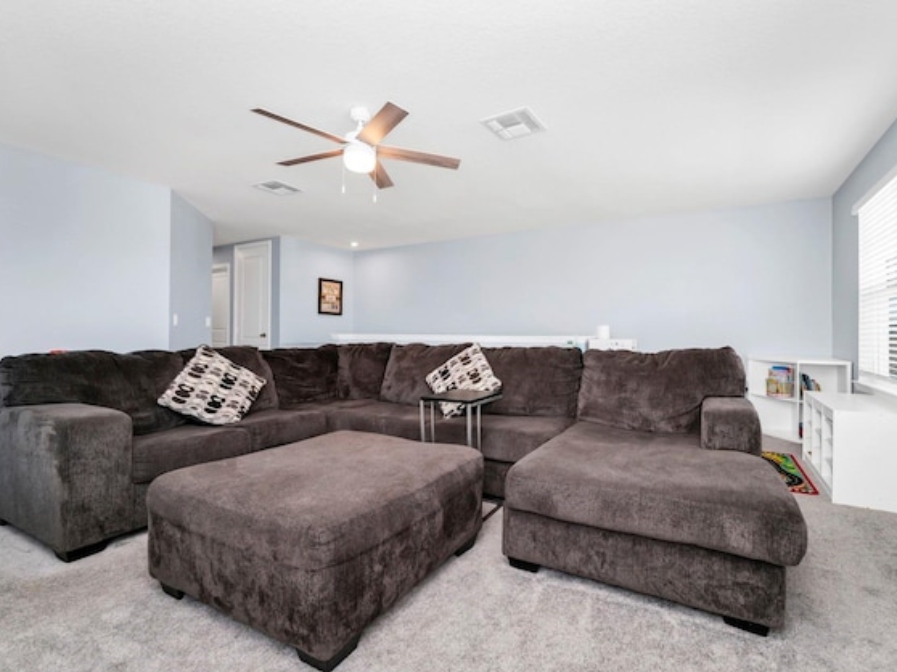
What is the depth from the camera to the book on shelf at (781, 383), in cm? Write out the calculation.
Opposite edges: (779, 365), (779, 397)
True size across the line of sight ≈ 32.1 cm
Apparent size = 397 - 365 = 32 px
Focal length ≈ 450 px
Distance from the camera = focal length * true size / apparent size = 450 * 32.1 / 32 = 451.4 cm
